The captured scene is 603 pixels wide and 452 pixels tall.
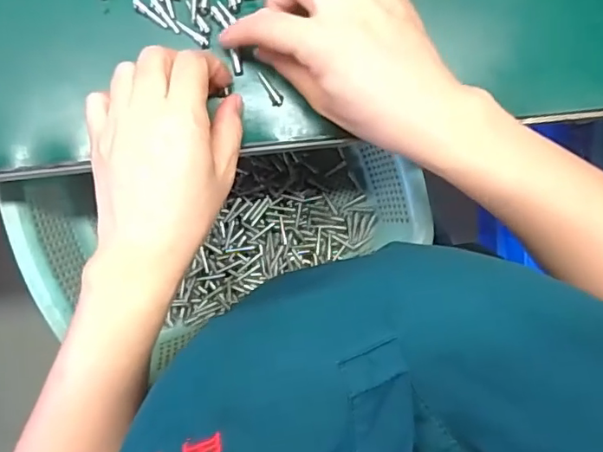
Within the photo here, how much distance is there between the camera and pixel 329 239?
0.48m

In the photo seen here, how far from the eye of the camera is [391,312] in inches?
8.59

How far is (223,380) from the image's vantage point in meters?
0.22

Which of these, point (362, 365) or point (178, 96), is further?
point (178, 96)

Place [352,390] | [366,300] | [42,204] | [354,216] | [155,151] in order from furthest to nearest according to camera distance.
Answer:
[354,216]
[42,204]
[155,151]
[366,300]
[352,390]

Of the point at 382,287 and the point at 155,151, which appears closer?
the point at 382,287

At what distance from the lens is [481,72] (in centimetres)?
43.2

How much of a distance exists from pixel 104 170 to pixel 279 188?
0.20 m

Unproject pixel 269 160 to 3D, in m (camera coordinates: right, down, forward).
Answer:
(-0.028, -0.057, 0.463)

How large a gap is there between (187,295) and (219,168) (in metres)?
0.20

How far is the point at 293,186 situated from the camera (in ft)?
1.53

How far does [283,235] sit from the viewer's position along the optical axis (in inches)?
18.07

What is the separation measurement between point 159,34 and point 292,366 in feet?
0.75

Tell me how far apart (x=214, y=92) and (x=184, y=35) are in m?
0.04

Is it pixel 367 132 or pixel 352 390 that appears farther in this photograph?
pixel 367 132

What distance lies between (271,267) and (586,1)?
0.31 m

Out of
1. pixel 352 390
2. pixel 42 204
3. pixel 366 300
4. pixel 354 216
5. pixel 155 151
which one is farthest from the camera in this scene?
pixel 354 216

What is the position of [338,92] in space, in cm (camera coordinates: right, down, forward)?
(2.0, -7.2, 28.4)

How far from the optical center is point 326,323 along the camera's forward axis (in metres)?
0.23

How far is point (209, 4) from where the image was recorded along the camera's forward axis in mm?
330

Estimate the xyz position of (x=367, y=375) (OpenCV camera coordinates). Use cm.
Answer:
(2.6, 5.8, 20.5)

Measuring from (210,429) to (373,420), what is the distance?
0.07m

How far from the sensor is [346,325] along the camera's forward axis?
0.729 ft
